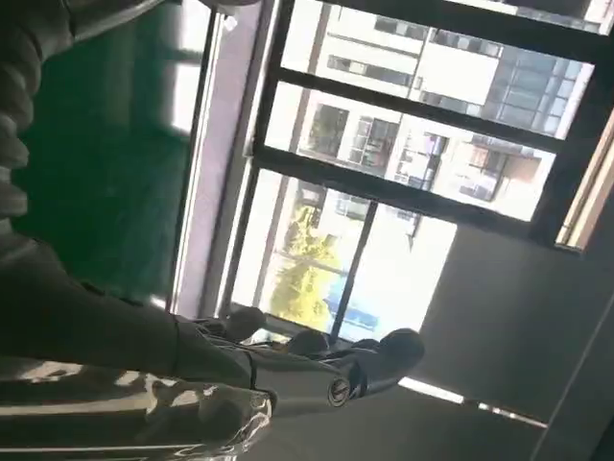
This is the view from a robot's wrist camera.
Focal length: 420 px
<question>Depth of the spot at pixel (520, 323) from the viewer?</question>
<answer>That's 2.65 meters.</answer>
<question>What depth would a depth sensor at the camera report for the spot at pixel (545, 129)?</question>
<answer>Estimated at 2.46 meters.</answer>
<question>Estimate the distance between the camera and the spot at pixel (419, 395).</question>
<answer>The depth is 2.91 meters.</answer>
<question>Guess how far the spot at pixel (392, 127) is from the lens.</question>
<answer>About 2.73 meters from the camera.</answer>
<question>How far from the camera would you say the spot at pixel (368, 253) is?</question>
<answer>It's roughly 2.91 meters from the lens.</answer>
